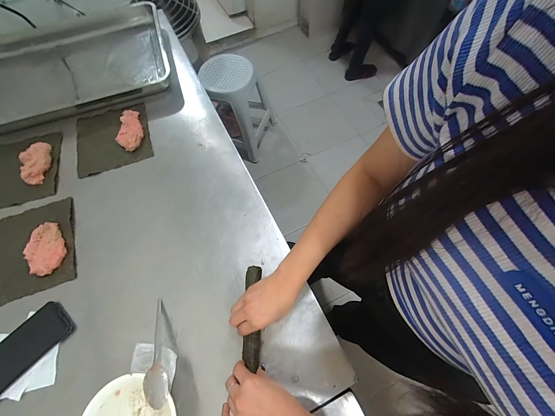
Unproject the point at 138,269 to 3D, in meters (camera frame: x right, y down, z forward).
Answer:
(-0.277, 0.122, 0.499)

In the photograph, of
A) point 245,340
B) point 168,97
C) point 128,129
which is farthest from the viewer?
point 168,97

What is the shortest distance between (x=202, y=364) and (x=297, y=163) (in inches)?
48.41

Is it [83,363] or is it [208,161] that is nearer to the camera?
[83,363]

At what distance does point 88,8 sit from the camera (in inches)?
35.38

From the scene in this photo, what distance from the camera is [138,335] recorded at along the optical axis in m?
0.45

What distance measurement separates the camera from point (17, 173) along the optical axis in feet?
1.96

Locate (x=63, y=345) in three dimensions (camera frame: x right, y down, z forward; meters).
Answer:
(-0.380, 0.244, 0.444)

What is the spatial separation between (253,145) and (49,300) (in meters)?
1.20

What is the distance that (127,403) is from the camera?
38.9 centimetres

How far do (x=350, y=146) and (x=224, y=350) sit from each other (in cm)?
130.3

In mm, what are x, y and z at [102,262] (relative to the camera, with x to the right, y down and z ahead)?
(-350, 109, 499)

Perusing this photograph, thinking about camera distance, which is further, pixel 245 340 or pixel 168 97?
pixel 168 97

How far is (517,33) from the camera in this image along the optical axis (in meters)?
0.14

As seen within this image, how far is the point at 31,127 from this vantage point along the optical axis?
0.65 metres

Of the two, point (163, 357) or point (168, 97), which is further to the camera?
point (168, 97)

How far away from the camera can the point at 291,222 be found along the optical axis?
137.7 cm

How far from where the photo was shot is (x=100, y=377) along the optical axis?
42.4cm

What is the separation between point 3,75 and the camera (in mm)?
841

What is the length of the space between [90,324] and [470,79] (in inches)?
24.81

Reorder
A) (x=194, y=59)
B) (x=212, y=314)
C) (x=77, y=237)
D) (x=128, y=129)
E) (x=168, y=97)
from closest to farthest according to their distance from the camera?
(x=212, y=314), (x=77, y=237), (x=128, y=129), (x=168, y=97), (x=194, y=59)

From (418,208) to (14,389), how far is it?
2.171ft

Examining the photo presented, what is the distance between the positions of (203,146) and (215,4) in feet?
6.84
